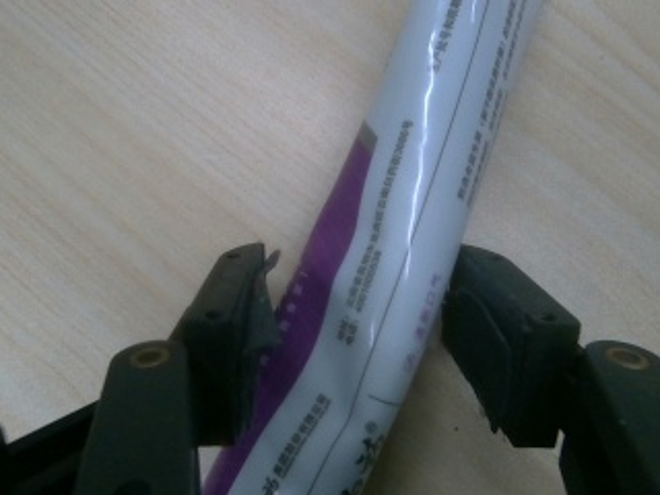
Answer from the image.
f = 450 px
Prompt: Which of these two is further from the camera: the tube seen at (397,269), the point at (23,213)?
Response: The point at (23,213)

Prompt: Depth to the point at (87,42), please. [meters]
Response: About 0.13 m

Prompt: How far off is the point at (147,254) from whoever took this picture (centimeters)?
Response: About 12 cm

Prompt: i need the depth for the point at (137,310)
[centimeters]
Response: About 12 cm

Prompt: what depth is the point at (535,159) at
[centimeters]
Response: About 12 cm

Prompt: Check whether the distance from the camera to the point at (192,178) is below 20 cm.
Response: Yes

